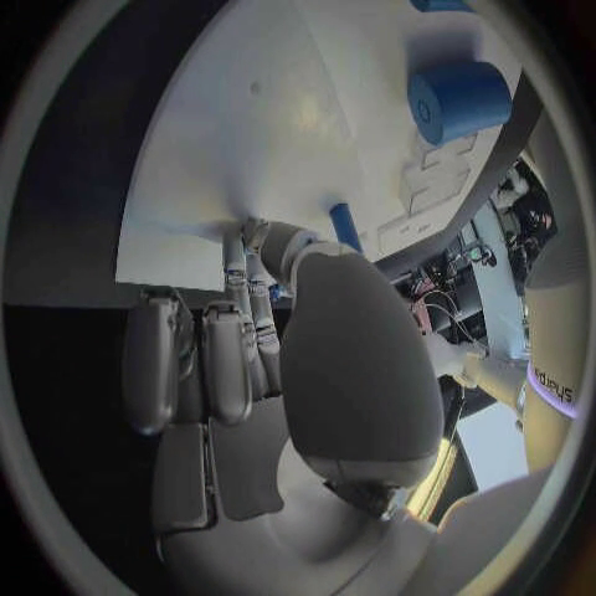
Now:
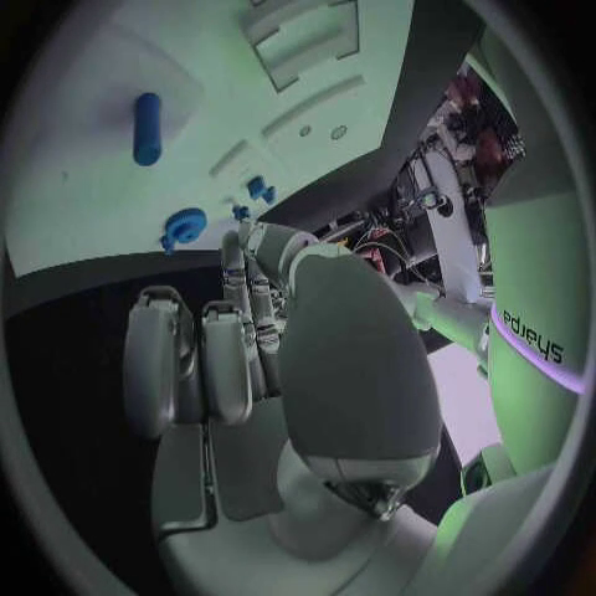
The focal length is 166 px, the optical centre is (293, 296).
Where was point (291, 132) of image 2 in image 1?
[394, 227]
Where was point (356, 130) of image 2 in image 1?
[432, 221]
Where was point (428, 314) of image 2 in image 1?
[475, 373]
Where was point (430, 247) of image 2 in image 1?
[476, 302]
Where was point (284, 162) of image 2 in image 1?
[380, 243]
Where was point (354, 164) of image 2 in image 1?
[422, 240]
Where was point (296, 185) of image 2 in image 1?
[378, 256]
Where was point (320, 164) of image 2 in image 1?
[401, 243]
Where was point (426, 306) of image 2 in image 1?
[473, 365]
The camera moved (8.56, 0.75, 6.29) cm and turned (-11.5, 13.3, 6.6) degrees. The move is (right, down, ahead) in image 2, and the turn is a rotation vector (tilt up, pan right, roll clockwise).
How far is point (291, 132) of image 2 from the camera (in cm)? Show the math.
In image 1: (394, 227)
Lens distortion: too large to triangulate
Depth ≈ 14.4 cm
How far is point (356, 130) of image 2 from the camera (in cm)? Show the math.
In image 1: (432, 221)
Lens distortion: too large to triangulate
Depth ≈ 17.5 cm
